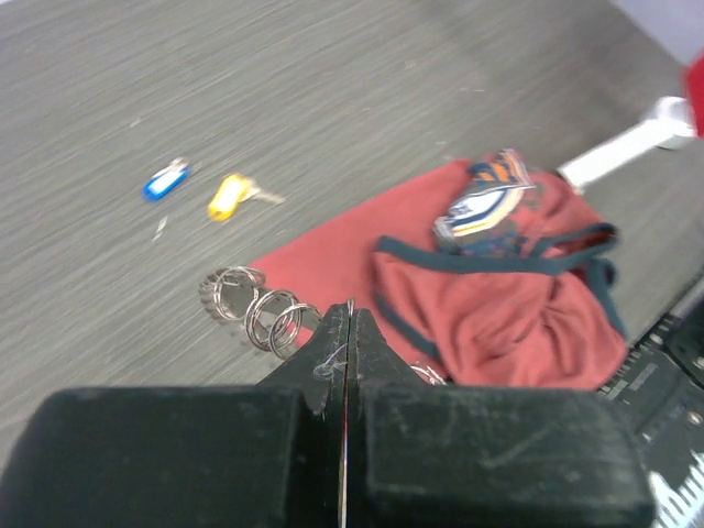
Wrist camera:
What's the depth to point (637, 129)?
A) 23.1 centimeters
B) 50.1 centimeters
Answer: B) 50.1 centimeters
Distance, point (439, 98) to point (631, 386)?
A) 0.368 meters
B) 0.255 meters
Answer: A) 0.368 meters
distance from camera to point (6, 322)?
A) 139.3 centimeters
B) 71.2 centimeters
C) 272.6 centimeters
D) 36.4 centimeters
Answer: D) 36.4 centimeters
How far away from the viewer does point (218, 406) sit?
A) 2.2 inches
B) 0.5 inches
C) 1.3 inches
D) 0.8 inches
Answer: C) 1.3 inches
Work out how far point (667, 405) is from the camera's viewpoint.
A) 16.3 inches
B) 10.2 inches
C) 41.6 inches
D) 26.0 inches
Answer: A) 16.3 inches
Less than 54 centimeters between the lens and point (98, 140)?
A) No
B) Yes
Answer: B) Yes
